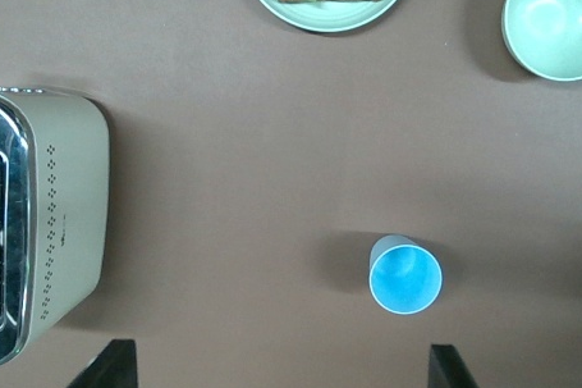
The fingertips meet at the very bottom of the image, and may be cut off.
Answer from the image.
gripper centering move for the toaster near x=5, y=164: Left 24.9 centimeters, up 5.6 centimeters.
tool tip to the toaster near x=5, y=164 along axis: 25.3 centimeters.
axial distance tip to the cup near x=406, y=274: 41.8 centimeters.
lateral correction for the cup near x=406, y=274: Right.
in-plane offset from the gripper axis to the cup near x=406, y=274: Right 11.8 centimeters, down 8.2 centimeters.
